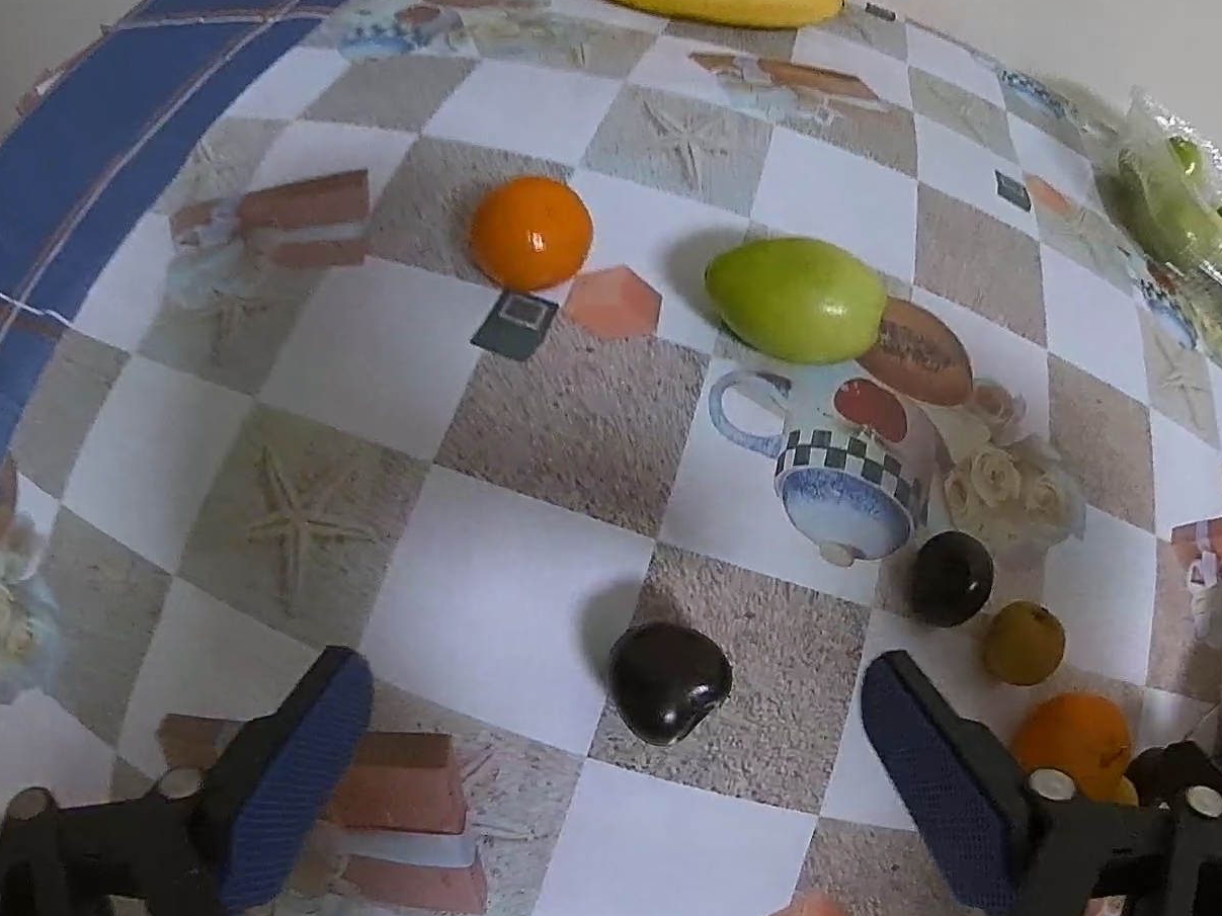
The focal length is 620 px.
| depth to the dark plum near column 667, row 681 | 13.7 cm. |
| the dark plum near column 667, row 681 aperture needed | 2.8 cm. |
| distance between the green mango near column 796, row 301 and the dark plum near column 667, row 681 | 10.8 cm. |
